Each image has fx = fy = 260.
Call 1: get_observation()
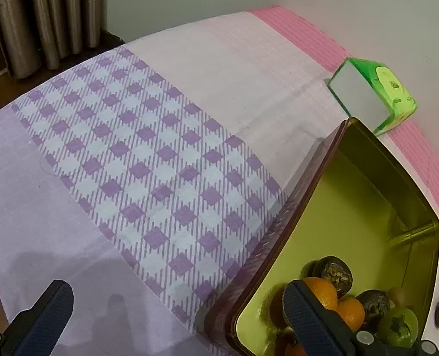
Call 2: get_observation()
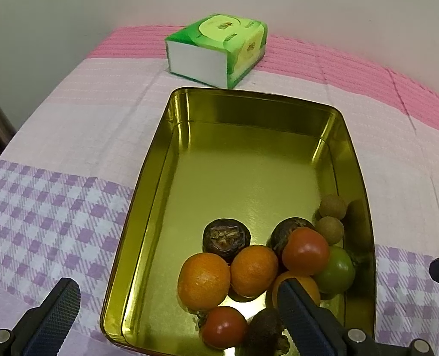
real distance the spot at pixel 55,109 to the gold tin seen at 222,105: 0.243 metres
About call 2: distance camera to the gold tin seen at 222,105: 0.271 metres
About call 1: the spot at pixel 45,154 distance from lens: 0.177 metres
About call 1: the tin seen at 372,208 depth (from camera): 0.259 metres
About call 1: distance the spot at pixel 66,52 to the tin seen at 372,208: 1.106 metres
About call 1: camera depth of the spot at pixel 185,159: 0.212 metres
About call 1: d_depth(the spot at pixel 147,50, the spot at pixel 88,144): 0.074 metres
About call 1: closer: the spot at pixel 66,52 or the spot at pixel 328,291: the spot at pixel 328,291
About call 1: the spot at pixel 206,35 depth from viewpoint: 0.313 metres
